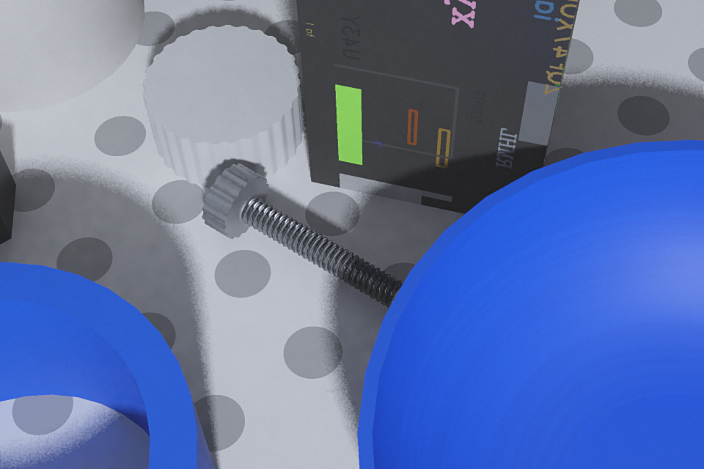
How far back from the lens is the bolt @ (249, 209)? Measure in mm. A rough figure will do. Tell me briefly.
=> From where the picture was taken, the bolt @ (249, 209) is about 294mm away.
Please estimate how far the cap @ (224, 103) lies from the bolt @ (249, 209). Measure in mm. A rough figure will do. Tell me briefly.
=> distance from the cap @ (224, 103) to the bolt @ (249, 209) is roughly 32mm
Point (298, 110) to point (77, 312), how far? Measure in mm. A rough figure will do. Tell me briefly.
=> The distance of point (298, 110) from point (77, 312) is about 100mm.
Along the viewing direction, how far away is point (298, 110)? Measure in mm. A rough figure will do. Tell me briefly.
=> In this image, the depth of point (298, 110) is roughly 309mm.
Distance of point (695, 464) relative to point (431, 221)? Measure in mm. A rough figure will do. Tell me briefly.
=> Measured point to point, point (431, 221) and point (695, 464) are 95mm apart.
How far does the cap @ (224, 103) lie from the point of view of this shot? Measure in mm. A rough figure will do. Tell me briefly.
=> Relative to the camera, the cap @ (224, 103) sits at a depth of 304mm.
